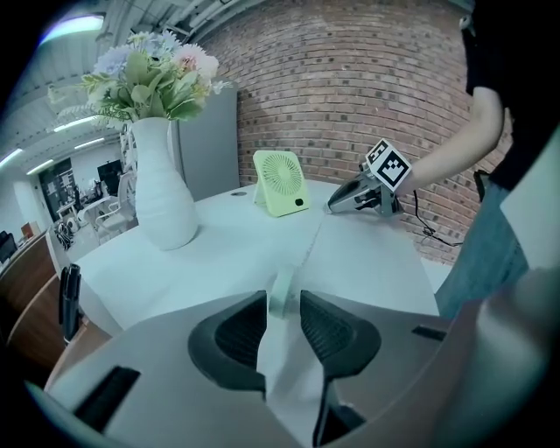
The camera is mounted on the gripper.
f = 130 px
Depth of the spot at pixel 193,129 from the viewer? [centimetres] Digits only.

59.9

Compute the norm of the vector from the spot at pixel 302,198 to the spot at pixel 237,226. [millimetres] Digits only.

178

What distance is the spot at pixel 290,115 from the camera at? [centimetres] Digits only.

74.1

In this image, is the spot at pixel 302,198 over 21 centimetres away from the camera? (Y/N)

Y.

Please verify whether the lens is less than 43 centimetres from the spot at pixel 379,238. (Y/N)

Y.

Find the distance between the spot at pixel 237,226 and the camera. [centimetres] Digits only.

26.3

